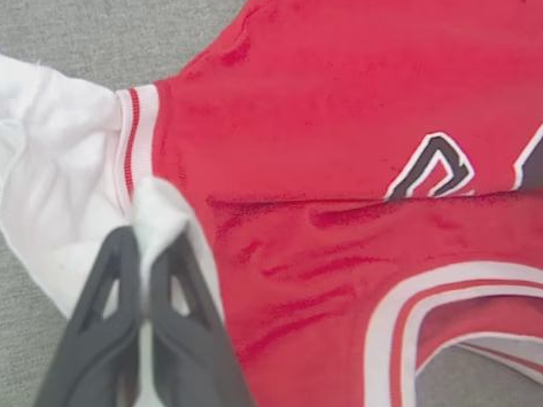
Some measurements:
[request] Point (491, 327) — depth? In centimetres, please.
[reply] 23.1 centimetres
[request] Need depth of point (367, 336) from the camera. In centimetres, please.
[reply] 20.3 centimetres
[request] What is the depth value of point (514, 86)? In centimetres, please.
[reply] 27.7 centimetres
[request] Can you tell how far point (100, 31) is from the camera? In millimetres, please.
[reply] 232 millimetres
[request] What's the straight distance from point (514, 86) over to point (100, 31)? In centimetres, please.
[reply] 18.8 centimetres
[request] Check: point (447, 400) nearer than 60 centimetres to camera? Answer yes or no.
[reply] yes
